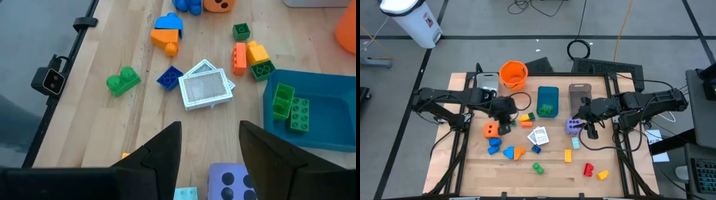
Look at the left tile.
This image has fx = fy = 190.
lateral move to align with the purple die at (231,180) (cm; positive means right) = 4.4
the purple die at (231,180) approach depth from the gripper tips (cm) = 10.4
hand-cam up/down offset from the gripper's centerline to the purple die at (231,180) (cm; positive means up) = -14.1
